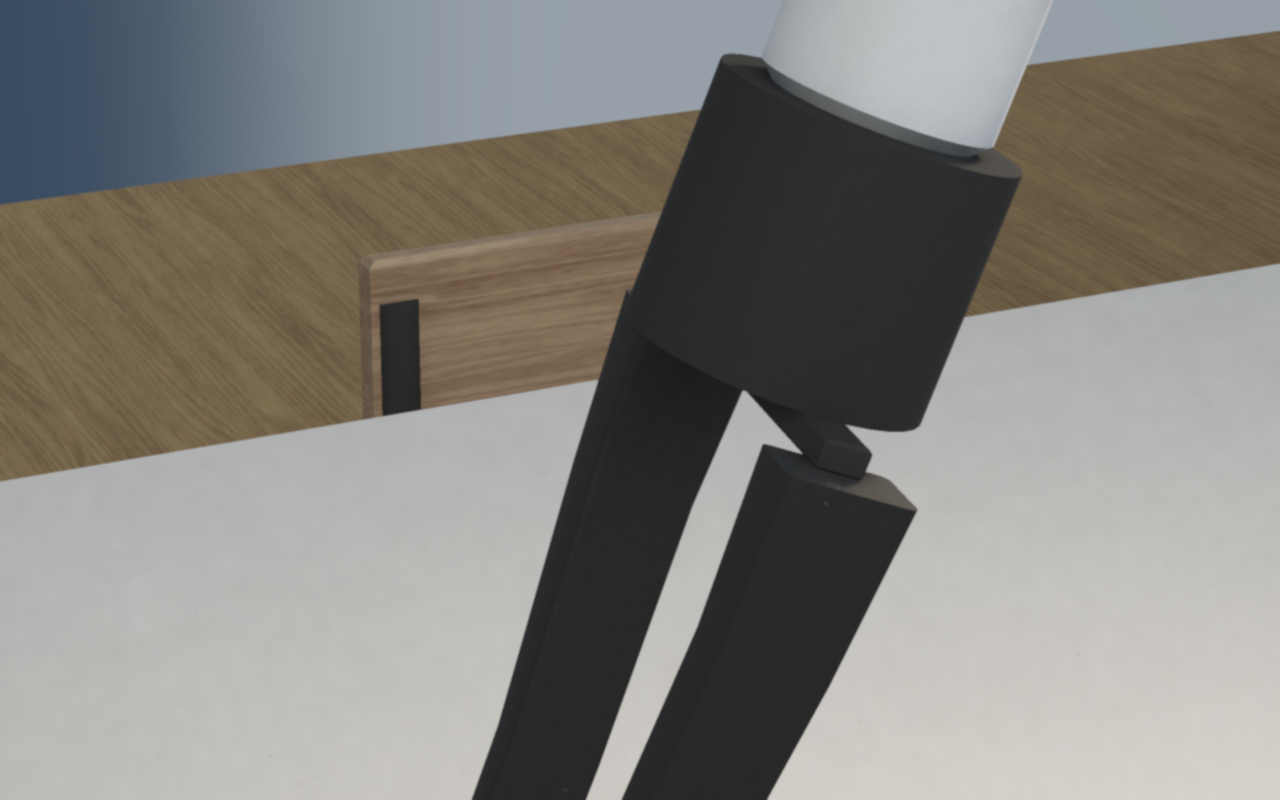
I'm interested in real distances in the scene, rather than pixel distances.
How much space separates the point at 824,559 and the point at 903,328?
0.048 meters

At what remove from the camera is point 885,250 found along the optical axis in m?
0.599

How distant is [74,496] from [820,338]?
1.152 metres

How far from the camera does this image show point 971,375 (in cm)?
186.9

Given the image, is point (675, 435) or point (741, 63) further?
point (675, 435)

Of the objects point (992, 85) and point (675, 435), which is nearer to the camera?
point (992, 85)

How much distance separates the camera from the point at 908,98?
0.598 metres

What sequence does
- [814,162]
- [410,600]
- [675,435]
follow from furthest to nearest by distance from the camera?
1. [410,600]
2. [675,435]
3. [814,162]

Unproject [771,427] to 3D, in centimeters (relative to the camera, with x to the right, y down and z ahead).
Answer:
(7.3, 1.5, 179.6)

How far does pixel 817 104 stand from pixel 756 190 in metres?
0.020

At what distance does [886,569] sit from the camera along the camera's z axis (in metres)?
0.596

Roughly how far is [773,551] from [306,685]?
0.942 m

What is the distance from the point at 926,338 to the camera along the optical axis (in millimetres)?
612

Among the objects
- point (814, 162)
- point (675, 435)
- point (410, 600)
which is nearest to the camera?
point (814, 162)

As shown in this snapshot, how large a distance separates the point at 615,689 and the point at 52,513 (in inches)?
41.00

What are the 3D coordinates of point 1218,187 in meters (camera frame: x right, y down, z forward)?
(0.892, -0.328, 5.017)

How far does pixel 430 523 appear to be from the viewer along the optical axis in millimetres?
1675

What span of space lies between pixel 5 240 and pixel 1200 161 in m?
1.858

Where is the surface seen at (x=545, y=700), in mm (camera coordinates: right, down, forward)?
(-20, 63, 682)

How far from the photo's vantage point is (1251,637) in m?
1.558

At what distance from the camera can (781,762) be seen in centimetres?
61.0

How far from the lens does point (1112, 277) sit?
4.640 m
